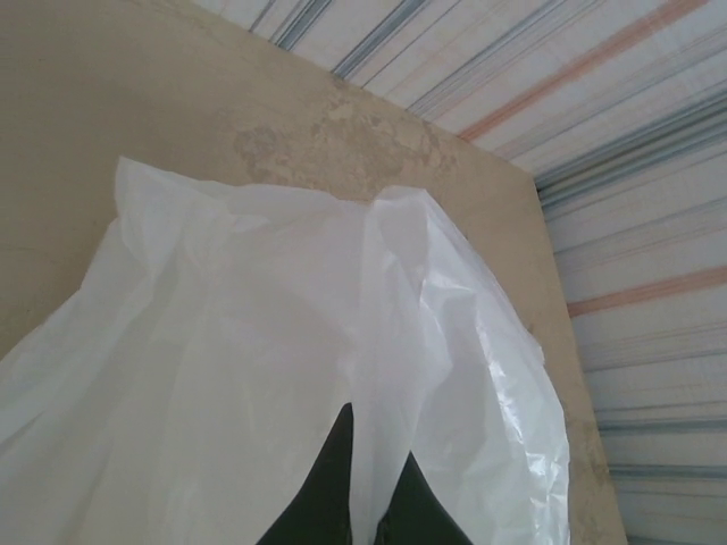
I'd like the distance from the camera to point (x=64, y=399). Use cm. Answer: 25.3
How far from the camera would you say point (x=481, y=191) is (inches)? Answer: 28.3
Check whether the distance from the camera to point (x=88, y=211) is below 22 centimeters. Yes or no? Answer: no
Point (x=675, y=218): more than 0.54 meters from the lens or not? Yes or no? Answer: yes
